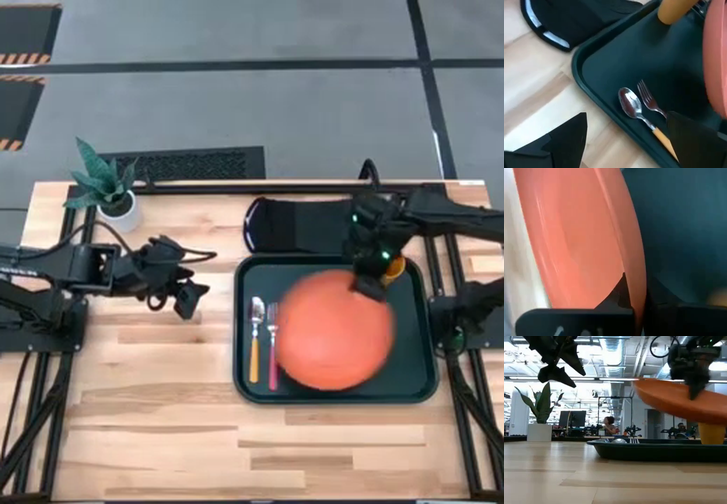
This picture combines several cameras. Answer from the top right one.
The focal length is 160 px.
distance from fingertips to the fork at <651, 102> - 22.6 centimetres
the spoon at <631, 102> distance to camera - 29.4 centimetres
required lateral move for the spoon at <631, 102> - right
